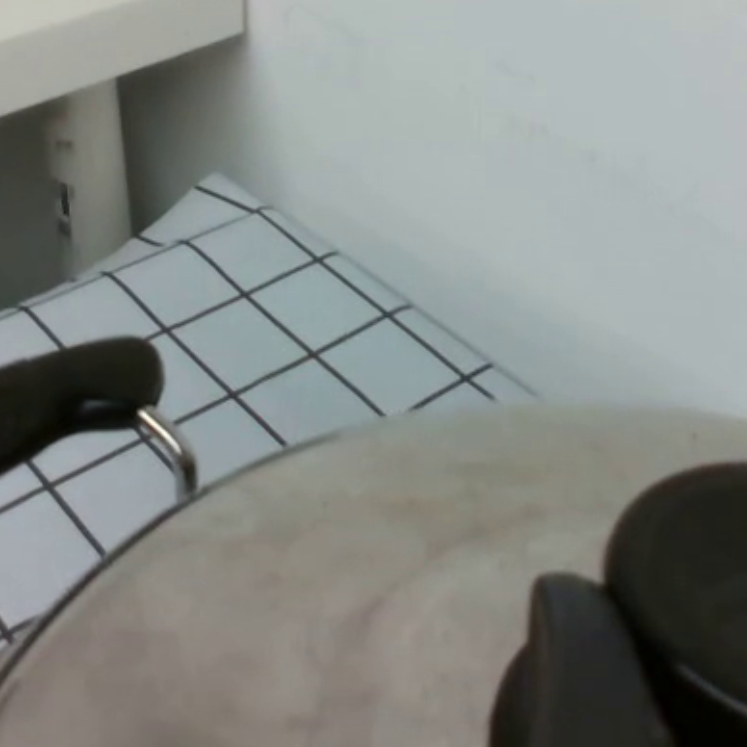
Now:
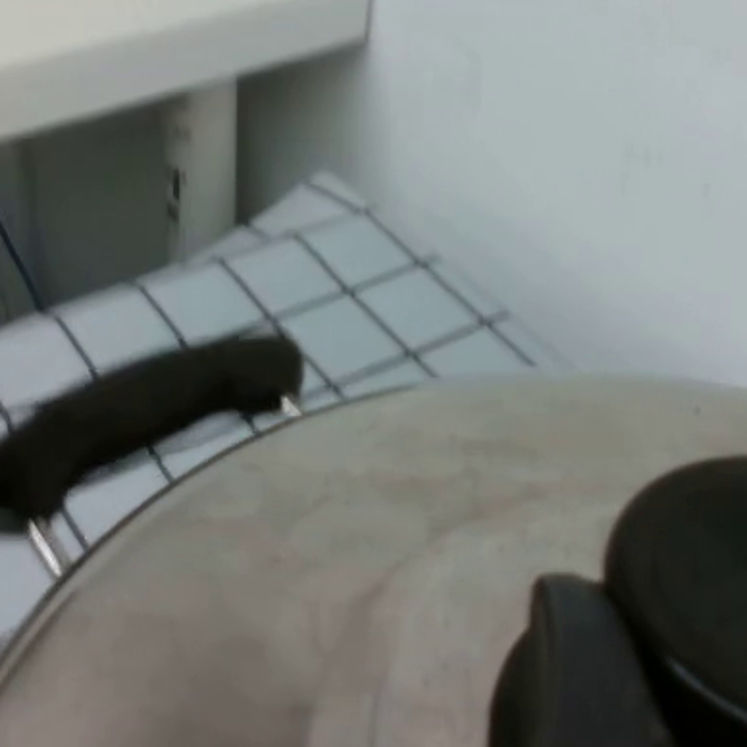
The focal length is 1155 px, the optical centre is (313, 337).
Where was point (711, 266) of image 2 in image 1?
[607, 236]
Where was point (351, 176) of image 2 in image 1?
[242, 174]
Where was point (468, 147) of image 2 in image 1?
[356, 135]
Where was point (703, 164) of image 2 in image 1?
[589, 132]
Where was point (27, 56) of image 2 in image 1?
out of view
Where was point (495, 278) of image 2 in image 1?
[397, 267]
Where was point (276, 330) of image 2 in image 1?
[171, 341]
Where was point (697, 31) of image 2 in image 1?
out of view
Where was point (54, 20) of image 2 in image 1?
out of view
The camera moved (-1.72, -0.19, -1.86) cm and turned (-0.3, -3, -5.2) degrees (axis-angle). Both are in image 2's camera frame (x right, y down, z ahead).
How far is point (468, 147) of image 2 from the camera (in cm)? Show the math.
Same point in image 1: (356, 135)
Lens distortion: small
Corrected for the turn = (356, 135) rotated by (0.3, 3, 5.2) degrees = (435, 136)
Shift in x = 435 - 468 = -33 px
Pixels from centre = 435 - 313 = 122 px
Depth = (focal length * move right - pixels from centre * move ahead) / shift = (1155 * (-1.72) - 122 * (-1.86)) / (-33) = (-1986.6 - (-226.92)) / (-33) = -1759.68 / (-33) = 53.3 cm
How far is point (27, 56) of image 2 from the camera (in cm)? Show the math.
Same point in image 1: out of view, so can't triangulate
Depth by eye ~ 49.3 cm
